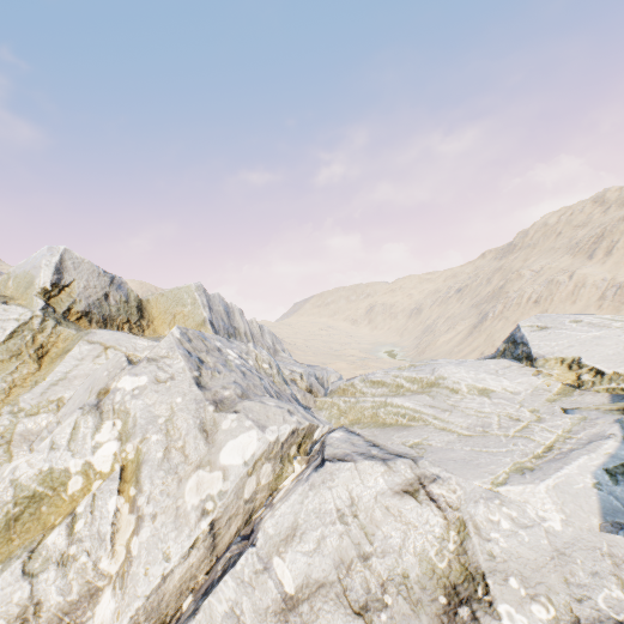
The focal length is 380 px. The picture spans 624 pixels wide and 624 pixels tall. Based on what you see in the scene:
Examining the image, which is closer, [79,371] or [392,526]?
[392,526]

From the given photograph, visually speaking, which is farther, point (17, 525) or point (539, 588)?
point (17, 525)

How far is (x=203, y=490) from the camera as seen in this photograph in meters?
6.28

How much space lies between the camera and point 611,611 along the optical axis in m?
4.45

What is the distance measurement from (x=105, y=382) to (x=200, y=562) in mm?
5204

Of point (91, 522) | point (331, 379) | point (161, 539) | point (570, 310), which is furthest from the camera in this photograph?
point (570, 310)

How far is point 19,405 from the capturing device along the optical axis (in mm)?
11498

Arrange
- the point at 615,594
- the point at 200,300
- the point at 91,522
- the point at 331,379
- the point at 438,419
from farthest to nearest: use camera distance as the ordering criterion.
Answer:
the point at 331,379
the point at 200,300
the point at 438,419
the point at 91,522
the point at 615,594

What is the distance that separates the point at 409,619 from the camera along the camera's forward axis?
4.83m

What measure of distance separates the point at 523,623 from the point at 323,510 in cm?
254

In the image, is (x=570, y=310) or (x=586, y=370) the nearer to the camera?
(x=586, y=370)

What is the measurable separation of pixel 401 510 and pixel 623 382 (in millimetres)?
8959

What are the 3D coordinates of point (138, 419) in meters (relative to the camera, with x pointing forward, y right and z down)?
(7.54, -3.49, 2.15)

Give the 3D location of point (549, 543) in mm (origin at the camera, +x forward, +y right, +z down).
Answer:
(5096, 2912, 2858)

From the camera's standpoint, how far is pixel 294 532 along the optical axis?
5645mm

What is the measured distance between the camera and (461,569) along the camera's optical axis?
500 centimetres

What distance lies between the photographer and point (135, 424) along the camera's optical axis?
24.6 feet

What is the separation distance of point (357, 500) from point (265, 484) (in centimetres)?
221

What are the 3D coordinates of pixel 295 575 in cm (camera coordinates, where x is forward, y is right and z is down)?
(529, -25, 352)

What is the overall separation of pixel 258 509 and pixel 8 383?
1050 cm

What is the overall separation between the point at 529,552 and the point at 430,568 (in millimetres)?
1201

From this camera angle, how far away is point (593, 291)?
62471 millimetres

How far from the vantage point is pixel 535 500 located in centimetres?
754
